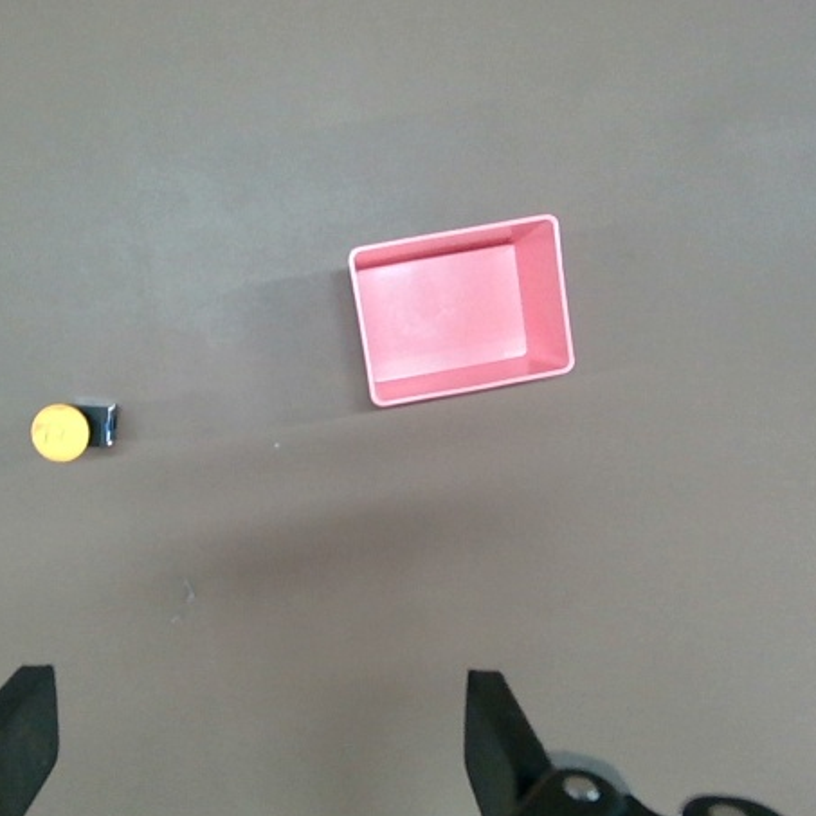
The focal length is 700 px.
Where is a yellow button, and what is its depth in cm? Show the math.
Position in the image: (60, 431)
Edges: (31, 433), (89, 433)
Span in pixels = 89 − 31 = 58 px
True span ≈ 4.0 cm
Distance = focal length × true span ÷ span in pixels = 700 × 4.0 ÷ 58 = 48.3 cm
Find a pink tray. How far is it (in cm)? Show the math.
Position in the image: (460, 307)
Edges: (361, 328), (565, 293)
Span in pixels = √((565 − 361)² + (328 − 293)²) = 207 px
True span ≈ 15.1 cm
Distance = focal length × true span ÷ span in pixels = 700 × 15.1 ÷ 207 = 51.1 cm
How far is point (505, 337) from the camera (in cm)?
54.7
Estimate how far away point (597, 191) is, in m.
0.533
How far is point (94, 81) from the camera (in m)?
0.506
